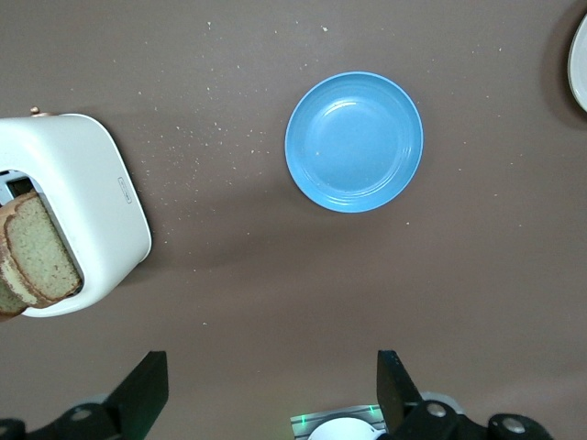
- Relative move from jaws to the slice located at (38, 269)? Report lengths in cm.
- 24.2 cm to the left, 0.2 cm up and 17.9 cm forward
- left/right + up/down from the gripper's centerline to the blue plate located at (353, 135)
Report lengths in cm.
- 9.2 cm to the right and 16.0 cm up
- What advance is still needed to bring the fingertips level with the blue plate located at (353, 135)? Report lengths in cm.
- ~36.9 cm
